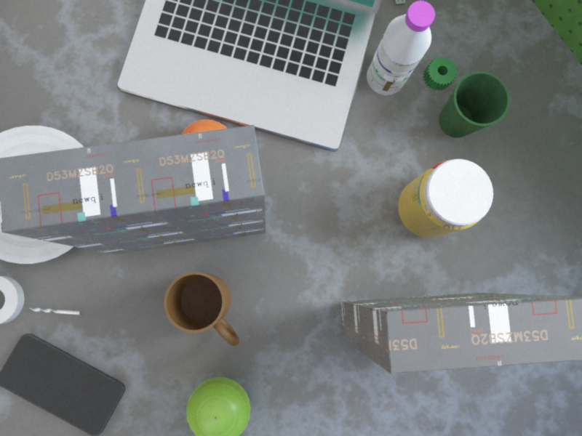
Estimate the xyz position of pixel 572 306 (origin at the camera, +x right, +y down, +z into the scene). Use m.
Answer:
(0.241, 0.076, 0.457)

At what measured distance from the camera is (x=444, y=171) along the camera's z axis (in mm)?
615

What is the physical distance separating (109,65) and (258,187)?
440 mm

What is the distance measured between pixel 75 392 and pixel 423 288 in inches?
18.77

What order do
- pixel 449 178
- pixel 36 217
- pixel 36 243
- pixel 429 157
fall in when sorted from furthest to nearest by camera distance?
pixel 429 157
pixel 36 243
pixel 449 178
pixel 36 217

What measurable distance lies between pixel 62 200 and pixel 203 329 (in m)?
0.248

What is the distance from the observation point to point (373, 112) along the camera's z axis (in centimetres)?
75.6

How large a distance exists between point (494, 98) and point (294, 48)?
27.9cm

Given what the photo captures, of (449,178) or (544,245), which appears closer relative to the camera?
(449,178)

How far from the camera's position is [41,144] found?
2.358 ft

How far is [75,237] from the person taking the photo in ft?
1.626

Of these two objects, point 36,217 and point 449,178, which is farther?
point 449,178

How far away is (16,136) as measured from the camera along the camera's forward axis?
71.5 centimetres

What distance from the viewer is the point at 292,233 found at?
0.729 metres

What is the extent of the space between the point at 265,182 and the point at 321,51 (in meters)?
0.201

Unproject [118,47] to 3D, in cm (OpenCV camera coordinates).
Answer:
(-24.4, -24.1, 75.1)

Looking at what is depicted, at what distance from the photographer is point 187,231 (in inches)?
22.78

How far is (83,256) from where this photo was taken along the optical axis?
0.713 m

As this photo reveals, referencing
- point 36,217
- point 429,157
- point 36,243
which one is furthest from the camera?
point 429,157

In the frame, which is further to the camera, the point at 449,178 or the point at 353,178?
the point at 353,178

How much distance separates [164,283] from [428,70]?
466 mm

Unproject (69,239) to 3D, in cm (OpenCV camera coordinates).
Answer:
(-21.0, 2.0, 50.4)

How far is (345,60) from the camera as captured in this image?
2.464 ft
